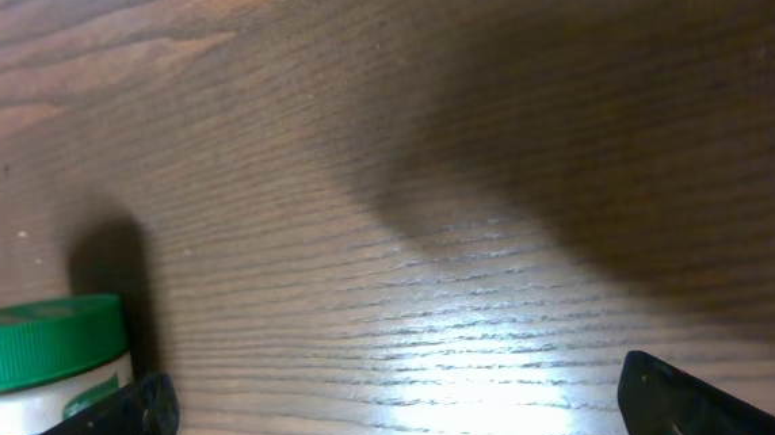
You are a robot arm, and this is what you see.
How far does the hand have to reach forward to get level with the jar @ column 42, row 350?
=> roughly 2.2 inches
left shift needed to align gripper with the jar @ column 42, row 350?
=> yes
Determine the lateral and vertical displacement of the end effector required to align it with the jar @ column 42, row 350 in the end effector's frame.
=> 5.0 inches left and 1.3 inches down
